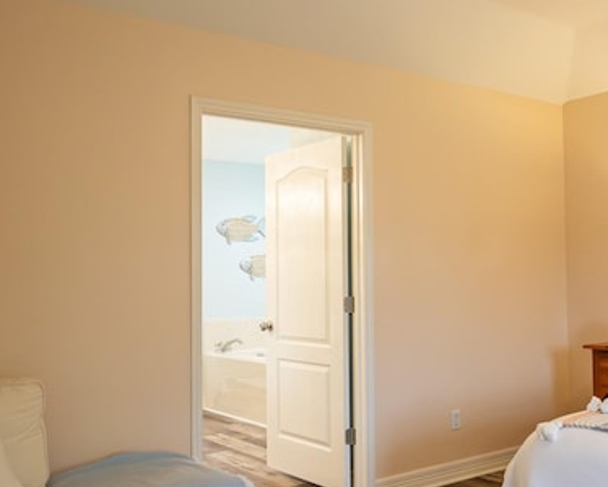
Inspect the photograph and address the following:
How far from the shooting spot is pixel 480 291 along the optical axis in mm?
4702

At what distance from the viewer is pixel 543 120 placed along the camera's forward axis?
16.7 ft

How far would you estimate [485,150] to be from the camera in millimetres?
4746

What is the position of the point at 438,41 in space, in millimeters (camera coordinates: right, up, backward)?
(771, 1161, -4324)

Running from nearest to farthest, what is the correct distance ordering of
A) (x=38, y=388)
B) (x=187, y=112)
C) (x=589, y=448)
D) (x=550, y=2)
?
(x=589, y=448) < (x=38, y=388) < (x=187, y=112) < (x=550, y=2)

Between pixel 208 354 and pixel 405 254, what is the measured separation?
3.61 metres

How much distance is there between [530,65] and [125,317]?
9.88 feet

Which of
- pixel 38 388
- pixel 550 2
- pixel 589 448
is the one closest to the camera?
pixel 589 448

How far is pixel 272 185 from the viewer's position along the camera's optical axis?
5.05 m

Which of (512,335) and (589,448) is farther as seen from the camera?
(512,335)

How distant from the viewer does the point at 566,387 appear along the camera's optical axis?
5108mm

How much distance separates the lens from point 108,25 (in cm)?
340

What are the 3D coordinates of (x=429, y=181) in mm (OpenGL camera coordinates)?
(751, 372, -4483)

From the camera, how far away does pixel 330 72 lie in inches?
161

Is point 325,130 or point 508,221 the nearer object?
point 325,130

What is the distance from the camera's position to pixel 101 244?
335 centimetres

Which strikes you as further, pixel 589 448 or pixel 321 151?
pixel 321 151

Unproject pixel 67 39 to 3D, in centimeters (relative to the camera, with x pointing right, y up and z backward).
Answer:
(-99, 86, -330)

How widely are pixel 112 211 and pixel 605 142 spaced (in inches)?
128

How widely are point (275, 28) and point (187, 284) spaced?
1.34 meters

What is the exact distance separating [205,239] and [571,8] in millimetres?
4896

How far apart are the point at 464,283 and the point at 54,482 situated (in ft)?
8.60

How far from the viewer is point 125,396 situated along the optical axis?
11.1 feet
